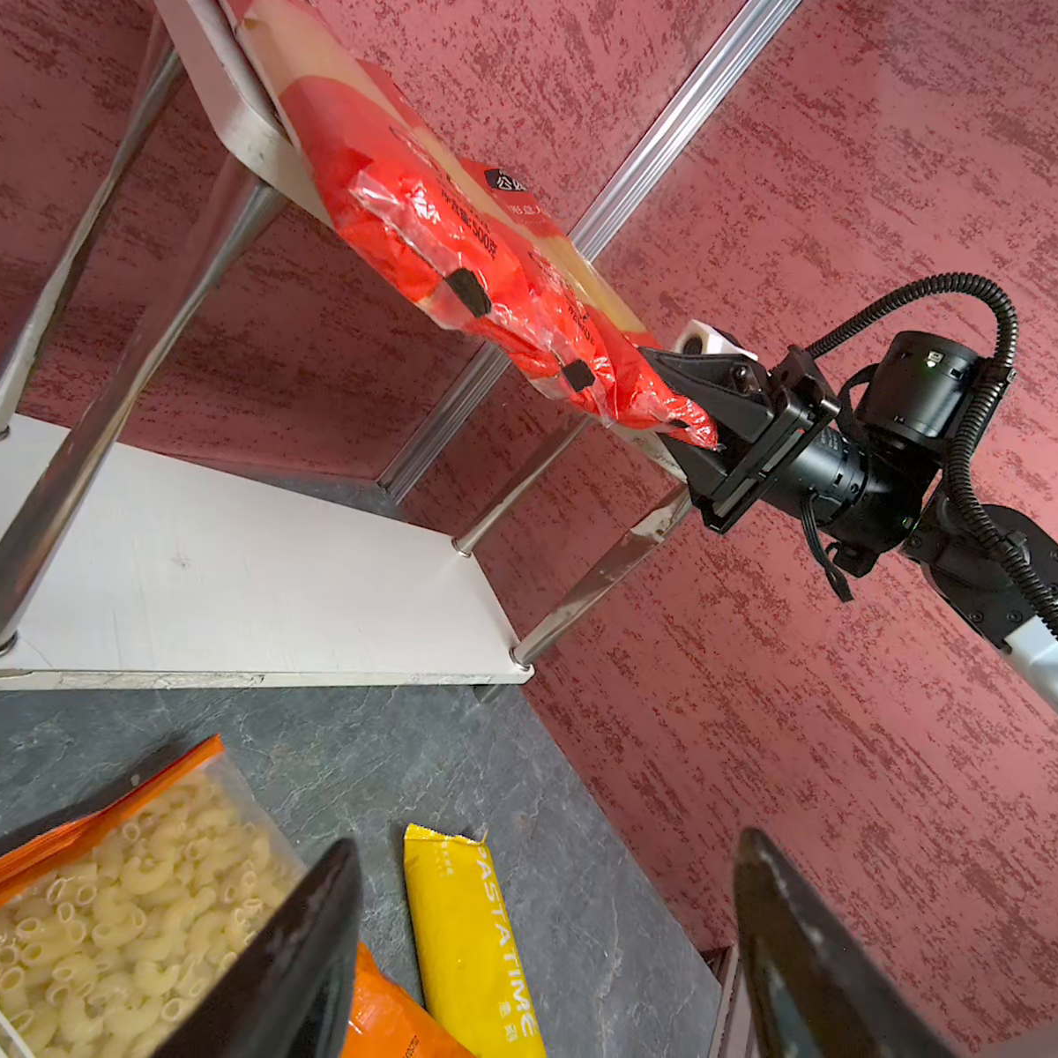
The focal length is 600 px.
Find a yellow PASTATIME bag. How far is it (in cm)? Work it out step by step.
Pixel: (463, 935)
Endpoints: (418, 956), (511, 932)
Span in pixels = sqrt((511 - 418)**2 + (956 - 932)**2) = 96 px
True span ~ 7.0 cm
Distance = focal length * true span / span in pixels = 600 * 7.0 / 96 = 43.8 cm
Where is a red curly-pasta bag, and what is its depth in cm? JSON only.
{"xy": [451, 229], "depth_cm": 18.7}
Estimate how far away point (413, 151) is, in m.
0.204
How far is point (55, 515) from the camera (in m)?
0.267
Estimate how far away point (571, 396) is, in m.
0.278
